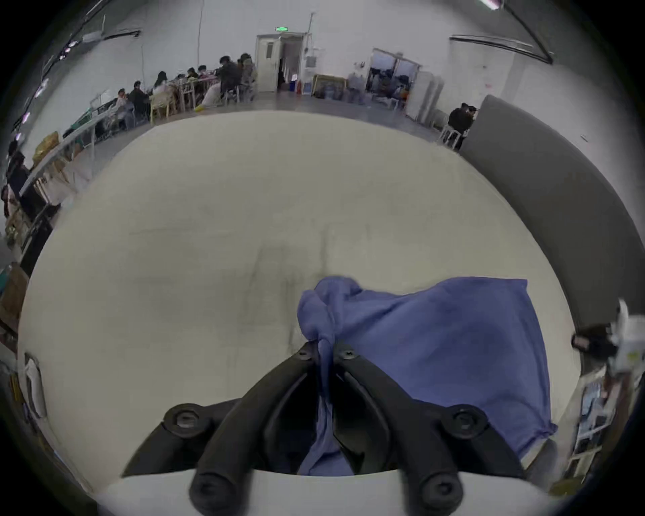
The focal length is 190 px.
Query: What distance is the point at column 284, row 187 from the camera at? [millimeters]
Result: 362 millimeters or so.
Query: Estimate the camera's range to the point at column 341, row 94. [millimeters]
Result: It's 4138 millimeters away.
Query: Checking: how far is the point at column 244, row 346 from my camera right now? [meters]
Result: The point at column 244, row 346 sits about 0.186 meters away.
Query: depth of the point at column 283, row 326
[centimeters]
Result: Around 20.8 centimeters.
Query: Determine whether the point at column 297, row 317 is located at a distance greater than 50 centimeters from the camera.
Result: no
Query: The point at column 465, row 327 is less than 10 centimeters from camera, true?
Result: no
